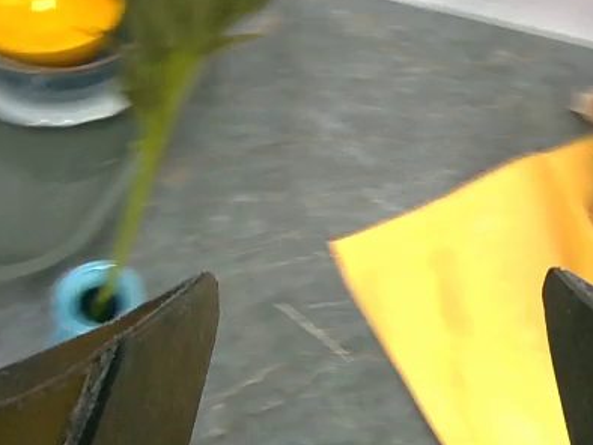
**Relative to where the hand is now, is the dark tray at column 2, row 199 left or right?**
Looks like left.

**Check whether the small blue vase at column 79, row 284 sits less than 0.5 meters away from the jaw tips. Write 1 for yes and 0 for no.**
1

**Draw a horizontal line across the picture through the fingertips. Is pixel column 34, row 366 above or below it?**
Pixel column 34, row 366 appears below the fingertips in the picture.

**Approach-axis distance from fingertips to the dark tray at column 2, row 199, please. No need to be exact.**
Roughly 19 centimeters.

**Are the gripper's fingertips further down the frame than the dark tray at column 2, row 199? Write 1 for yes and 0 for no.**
1.

